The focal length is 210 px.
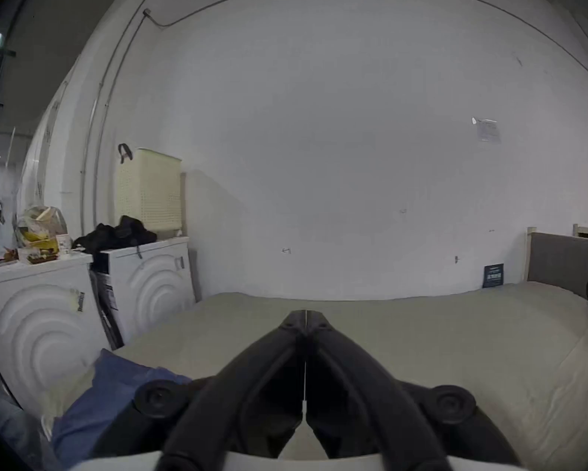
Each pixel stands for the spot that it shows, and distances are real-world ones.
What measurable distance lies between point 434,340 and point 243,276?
3.529ft

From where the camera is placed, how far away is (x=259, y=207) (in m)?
1.22

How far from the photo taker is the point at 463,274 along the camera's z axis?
37.77 inches

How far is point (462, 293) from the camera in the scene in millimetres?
915

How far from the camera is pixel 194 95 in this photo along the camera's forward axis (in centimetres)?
128.3

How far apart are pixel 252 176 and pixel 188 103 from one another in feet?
2.90

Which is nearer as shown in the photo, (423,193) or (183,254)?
(423,193)

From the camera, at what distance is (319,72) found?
105.6cm

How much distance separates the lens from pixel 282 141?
1.15m

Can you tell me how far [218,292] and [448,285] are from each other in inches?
56.93

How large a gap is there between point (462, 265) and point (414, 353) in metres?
0.75

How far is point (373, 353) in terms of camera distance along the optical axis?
582 mm

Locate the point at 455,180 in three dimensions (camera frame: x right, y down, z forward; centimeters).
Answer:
(90.4, -30.0, 93.1)

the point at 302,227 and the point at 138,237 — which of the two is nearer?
the point at 138,237

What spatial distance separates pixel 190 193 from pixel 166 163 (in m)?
0.28

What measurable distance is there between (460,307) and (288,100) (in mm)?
1493

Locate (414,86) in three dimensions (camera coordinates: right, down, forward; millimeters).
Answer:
(718, -895, 921)

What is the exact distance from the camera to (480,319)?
611mm

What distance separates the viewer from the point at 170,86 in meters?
1.34

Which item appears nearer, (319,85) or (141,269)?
(141,269)

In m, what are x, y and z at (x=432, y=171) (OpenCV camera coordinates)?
(0.764, -0.348, 0.963)
